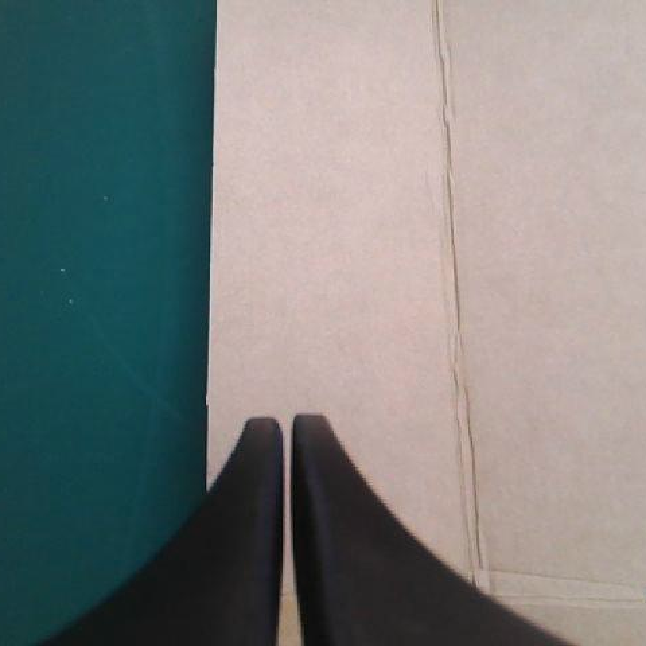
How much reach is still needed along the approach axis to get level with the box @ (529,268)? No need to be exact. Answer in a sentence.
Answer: The axial distance from the jaws to the box @ (529,268) is 18 centimetres.
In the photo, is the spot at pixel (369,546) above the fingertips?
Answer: No.
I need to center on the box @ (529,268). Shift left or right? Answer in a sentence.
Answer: In this image, the box @ (529,268) sits on the gripper's right.
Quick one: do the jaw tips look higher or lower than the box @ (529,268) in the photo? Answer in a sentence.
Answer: In the photo, the jaw tips appear lower than the box @ (529,268).
